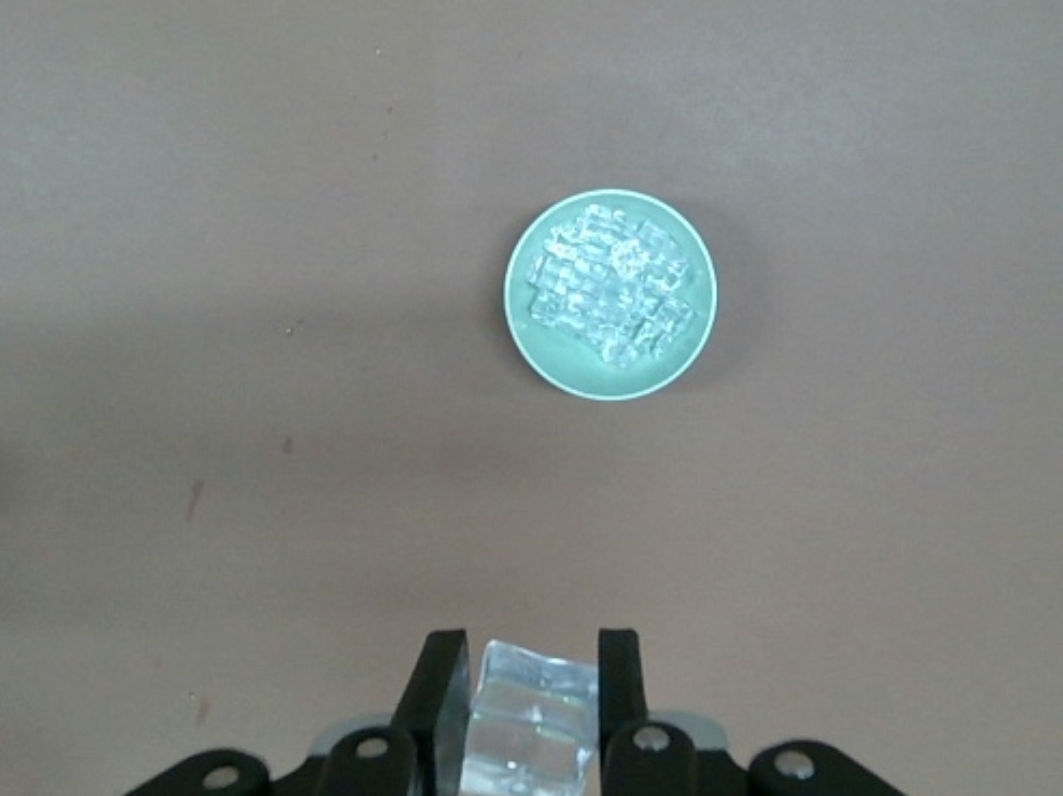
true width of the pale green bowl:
136 mm
